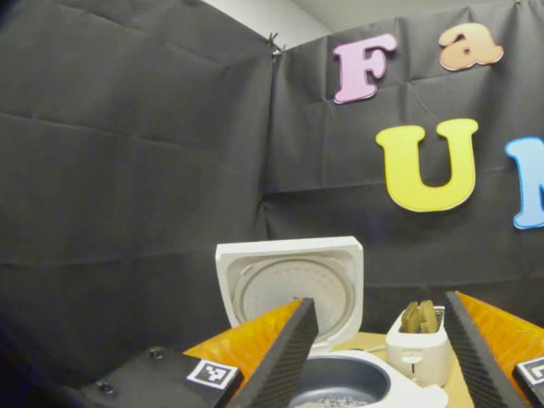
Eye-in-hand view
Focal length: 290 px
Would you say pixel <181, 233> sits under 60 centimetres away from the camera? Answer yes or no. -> No
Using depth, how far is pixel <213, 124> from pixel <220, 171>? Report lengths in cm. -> Around 21.1 centimetres
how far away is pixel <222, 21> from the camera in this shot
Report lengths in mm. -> Around 1114 millimetres
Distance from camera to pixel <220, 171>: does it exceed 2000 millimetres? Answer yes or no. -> No
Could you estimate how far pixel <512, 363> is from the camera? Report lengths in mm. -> Around 57 millimetres
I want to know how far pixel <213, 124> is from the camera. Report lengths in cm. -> Around 110.3 centimetres
